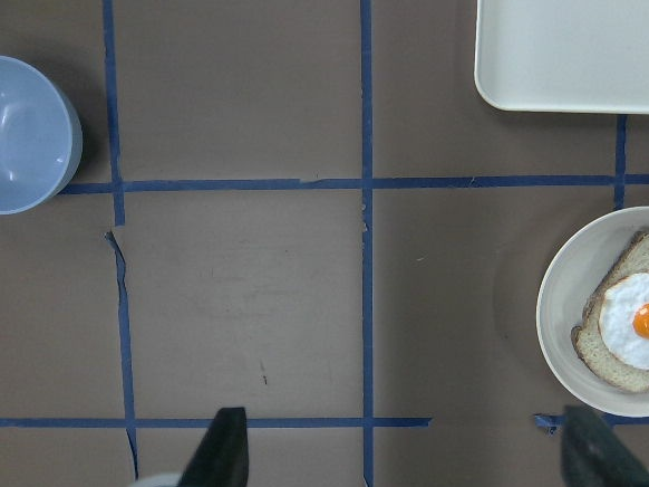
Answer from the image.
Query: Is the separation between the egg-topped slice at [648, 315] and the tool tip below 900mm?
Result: Yes
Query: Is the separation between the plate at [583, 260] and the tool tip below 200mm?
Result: No
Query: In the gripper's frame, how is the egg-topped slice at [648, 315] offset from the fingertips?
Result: 248mm to the right, 51mm down, 308mm forward
